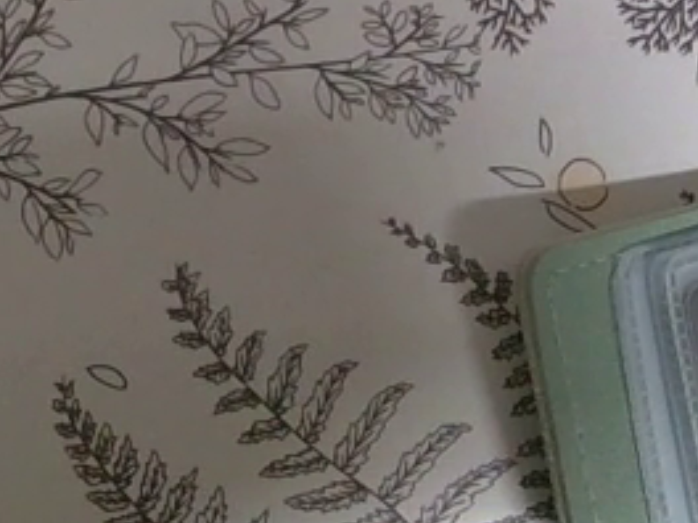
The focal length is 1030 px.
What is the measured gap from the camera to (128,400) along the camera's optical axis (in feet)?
0.42

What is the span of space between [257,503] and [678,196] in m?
0.07

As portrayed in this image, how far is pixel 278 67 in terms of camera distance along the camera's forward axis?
13.1 cm

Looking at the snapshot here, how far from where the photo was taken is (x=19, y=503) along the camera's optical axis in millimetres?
126

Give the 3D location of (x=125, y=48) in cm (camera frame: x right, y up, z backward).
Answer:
(-2.8, 2.7, -12.6)

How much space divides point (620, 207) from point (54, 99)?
77 mm

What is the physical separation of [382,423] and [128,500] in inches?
1.32

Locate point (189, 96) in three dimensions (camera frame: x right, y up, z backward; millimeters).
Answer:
(-20, 21, -129)

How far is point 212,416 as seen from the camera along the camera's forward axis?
13.2cm

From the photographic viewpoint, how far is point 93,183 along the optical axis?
12.7 centimetres

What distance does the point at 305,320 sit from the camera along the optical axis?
13.4 cm

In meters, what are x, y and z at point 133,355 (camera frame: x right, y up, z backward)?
(-0.027, -0.011, -0.129)

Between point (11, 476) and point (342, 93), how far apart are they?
0.06m

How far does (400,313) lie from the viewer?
137 mm

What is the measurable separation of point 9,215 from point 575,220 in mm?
75

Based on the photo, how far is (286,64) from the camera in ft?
0.43

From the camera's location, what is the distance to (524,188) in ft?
0.46

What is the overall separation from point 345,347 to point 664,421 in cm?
4.1
